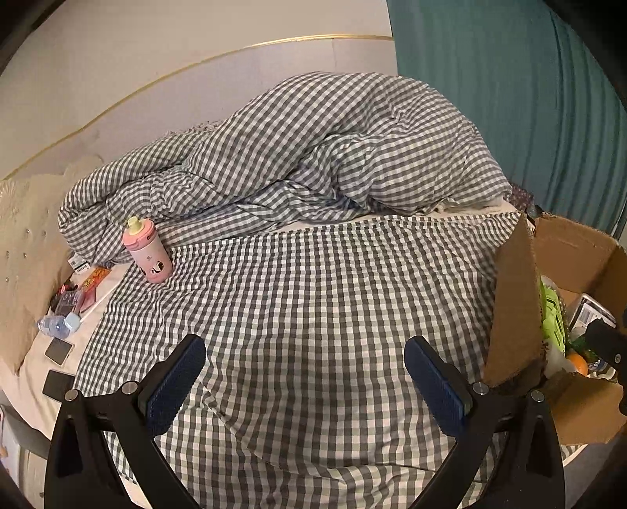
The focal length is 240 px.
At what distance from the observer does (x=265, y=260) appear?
19.69 inches

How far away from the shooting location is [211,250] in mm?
551

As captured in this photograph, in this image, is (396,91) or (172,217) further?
(172,217)

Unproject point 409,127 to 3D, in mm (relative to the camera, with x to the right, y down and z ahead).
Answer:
(235, -316, 437)

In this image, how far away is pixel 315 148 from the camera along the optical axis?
45.9 cm

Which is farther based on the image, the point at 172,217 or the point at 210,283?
the point at 172,217

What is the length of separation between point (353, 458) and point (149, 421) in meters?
0.252

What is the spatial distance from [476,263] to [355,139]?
0.347 m

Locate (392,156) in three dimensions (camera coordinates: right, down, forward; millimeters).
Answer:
(173, -221, 420)

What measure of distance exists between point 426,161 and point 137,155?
714 mm

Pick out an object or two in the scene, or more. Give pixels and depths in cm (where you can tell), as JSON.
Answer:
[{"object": "bunched checked duvet", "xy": [313, 157], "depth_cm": 46.7}, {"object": "pink bottle", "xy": [147, 251], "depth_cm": 45.0}, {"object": "water bottle", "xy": [58, 325]}]

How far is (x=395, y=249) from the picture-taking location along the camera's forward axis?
45.4cm

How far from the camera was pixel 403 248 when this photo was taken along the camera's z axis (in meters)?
0.453

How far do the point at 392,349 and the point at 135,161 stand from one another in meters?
0.718

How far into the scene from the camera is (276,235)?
54.2 cm

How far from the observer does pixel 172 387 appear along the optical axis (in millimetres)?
73

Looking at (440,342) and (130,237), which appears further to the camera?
(130,237)

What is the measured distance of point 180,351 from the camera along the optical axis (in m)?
0.088
